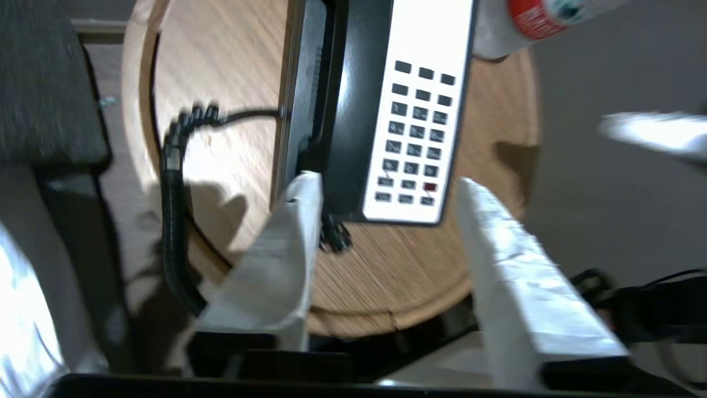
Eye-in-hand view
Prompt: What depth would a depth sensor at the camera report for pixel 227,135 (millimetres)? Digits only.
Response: 285

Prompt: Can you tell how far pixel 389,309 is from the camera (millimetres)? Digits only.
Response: 355

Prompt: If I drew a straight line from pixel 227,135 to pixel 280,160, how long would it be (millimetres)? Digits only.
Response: 47

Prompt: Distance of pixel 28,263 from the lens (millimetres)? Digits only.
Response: 242

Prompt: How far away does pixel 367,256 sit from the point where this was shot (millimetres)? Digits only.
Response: 352

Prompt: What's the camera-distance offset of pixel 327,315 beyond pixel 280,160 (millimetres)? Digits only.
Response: 45

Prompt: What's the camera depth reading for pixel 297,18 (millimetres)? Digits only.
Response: 273

